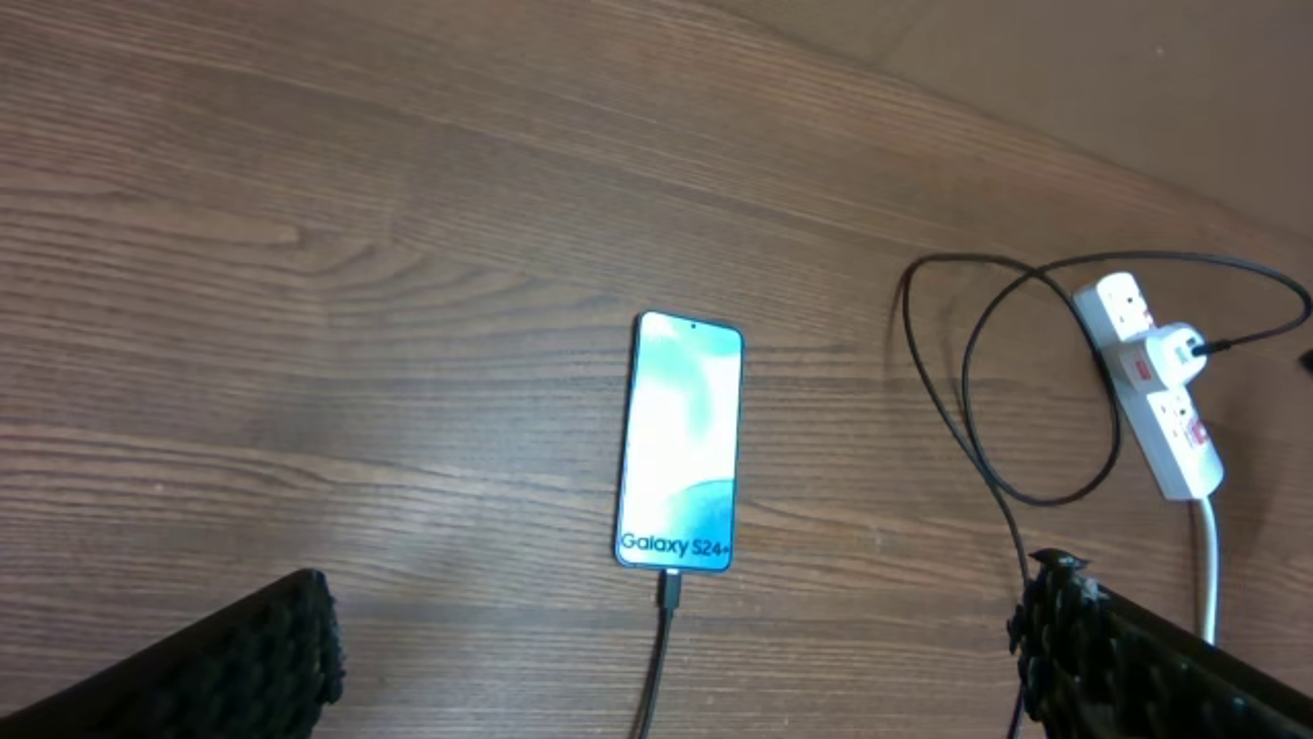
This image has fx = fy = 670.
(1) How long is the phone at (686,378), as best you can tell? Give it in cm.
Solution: around 15.6 centimetres
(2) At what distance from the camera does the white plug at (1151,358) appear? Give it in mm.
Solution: around 546 millimetres
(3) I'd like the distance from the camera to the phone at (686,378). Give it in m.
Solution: around 0.429 metres
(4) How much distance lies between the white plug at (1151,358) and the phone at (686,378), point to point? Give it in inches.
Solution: around 16.1 inches
